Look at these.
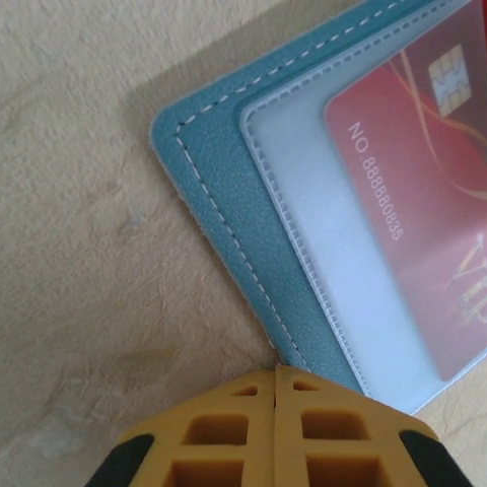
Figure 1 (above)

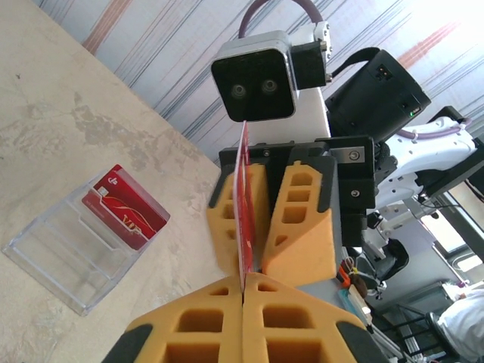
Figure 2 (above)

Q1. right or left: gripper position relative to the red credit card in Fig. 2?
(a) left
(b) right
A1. b

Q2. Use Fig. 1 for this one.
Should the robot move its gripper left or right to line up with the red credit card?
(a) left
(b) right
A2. b

